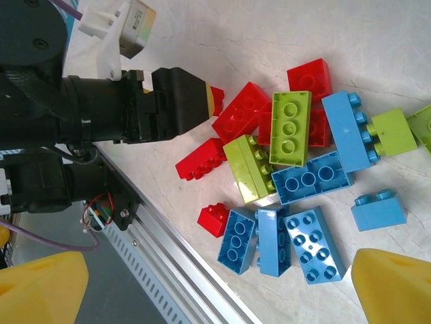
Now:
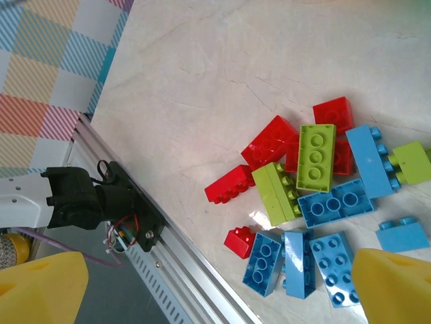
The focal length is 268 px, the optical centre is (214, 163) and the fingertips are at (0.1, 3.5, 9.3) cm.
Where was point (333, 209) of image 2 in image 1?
[308, 184]
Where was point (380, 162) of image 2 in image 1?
[358, 132]
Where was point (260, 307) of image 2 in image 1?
[237, 283]
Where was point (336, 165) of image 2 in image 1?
[312, 136]
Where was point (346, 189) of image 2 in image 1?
[323, 163]
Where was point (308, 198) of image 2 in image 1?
[282, 172]
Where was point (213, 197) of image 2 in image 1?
[184, 174]
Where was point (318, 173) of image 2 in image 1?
[291, 146]
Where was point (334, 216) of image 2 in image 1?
[309, 191]
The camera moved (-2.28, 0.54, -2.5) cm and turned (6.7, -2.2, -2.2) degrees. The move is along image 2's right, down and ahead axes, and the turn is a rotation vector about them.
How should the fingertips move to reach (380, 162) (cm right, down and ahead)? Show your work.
Match in image 1: (358, 132)
Lens distortion: small
Corrected for the turn = (358, 132) rotated by (-6.7, 2.2, 2.2) degrees = (371, 169)
Parallax in x = 371 - 380 = -9 px, too small to triangulate
Depth: about 22.5 cm
Right of the camera: about 14.2 cm
Down from the camera: about -0.1 cm
Offset = (right, down, depth) - fingertips = (14.2, -0.1, 22.5) - (0.1, 3.5, 9.3) = (14.1, -3.6, 13.2) cm
Would the fingertips close on that exact spot? no
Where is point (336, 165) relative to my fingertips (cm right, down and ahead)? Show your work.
Match in image 1: (312, 136)
Lens distortion: small, but the shift is too small to rely on once the turn is undone
Depth: about 25.9 cm
Right of the camera = (x - centre x) * depth / focal length = (336 - 214) * 25.9 / 268 = 11.8 cm
Down from the camera = (y - centre y) * depth / focal length = (165 - 163) * 25.9 / 268 = 0.2 cm
Offset = (right, down, depth) - fingertips = (11.8, 0.2, 25.9) - (0.1, 3.5, 9.3) = (11.7, -3.3, 16.6) cm
Would the fingertips close on that exact spot? no
